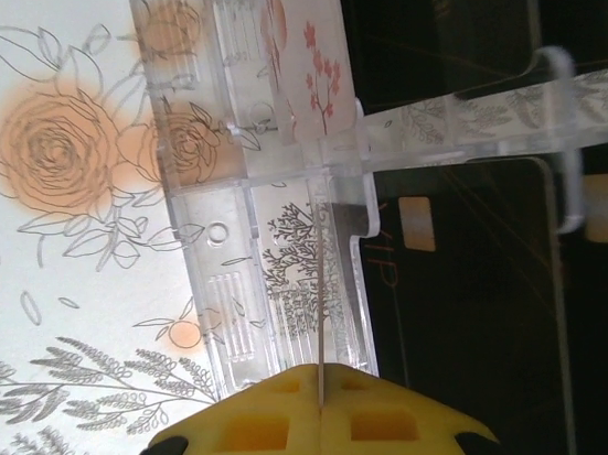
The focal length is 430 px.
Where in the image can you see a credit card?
(320, 289)

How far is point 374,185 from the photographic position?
9.1cm

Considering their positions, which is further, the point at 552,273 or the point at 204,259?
the point at 204,259

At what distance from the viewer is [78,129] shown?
148 mm

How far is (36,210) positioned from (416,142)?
0.135 metres

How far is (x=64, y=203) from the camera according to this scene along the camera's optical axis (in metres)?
0.152

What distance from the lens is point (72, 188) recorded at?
0.151 metres

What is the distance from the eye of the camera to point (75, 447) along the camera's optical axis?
16.6 centimetres

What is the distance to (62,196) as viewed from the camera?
0.151 m

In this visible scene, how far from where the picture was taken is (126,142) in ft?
0.489

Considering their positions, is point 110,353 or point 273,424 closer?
point 273,424

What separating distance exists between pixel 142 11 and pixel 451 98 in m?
0.116

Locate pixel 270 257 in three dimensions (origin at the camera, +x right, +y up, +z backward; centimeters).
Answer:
(-1.2, -1.1, -15.7)

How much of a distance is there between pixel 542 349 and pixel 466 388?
20mm

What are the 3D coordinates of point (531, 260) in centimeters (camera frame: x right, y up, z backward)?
(3.6, -0.5, -6.7)

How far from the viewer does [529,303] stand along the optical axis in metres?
0.069
